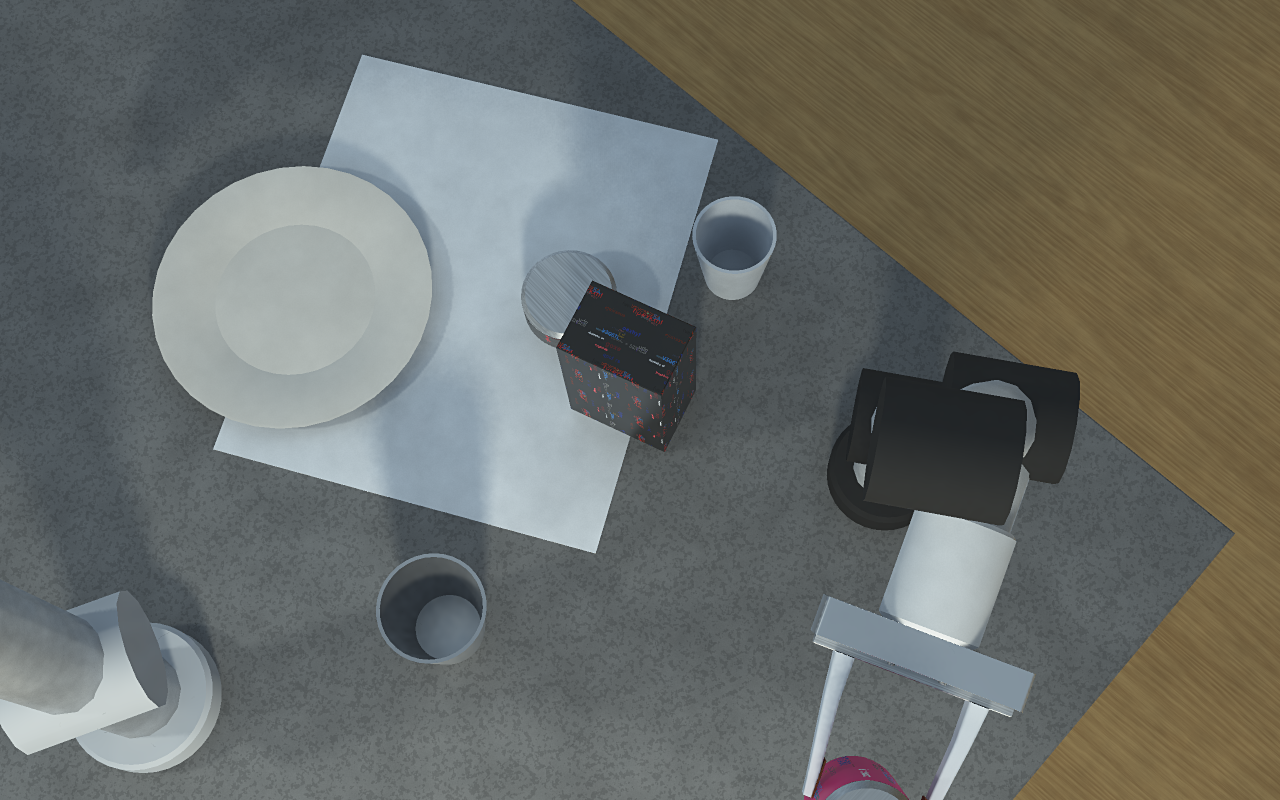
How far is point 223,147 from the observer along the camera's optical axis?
1.487 m

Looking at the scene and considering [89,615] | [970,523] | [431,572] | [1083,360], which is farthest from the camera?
[1083,360]

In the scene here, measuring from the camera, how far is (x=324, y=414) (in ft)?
4.545

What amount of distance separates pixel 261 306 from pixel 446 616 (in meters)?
0.336

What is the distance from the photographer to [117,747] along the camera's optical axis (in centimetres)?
128.4

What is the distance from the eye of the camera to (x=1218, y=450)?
2.327 m

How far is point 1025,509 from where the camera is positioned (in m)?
1.355

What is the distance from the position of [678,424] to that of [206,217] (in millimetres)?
476

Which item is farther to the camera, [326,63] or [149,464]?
[326,63]

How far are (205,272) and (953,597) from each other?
78.5 cm

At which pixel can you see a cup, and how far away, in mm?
[733, 245], 1427 mm

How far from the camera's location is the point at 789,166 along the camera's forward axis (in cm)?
249.1

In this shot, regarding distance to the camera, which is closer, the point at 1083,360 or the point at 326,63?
the point at 326,63

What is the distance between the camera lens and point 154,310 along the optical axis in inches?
55.92

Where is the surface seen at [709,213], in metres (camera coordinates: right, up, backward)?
(0.060, 0.161, -1.364)

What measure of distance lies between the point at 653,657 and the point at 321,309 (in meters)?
0.435

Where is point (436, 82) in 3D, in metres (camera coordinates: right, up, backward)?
(-0.194, 0.302, -1.500)

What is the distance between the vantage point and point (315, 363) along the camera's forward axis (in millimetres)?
1412

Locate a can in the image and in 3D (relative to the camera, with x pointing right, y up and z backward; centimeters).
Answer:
(559, 291), at (-7.1, 9.6, -139.2)
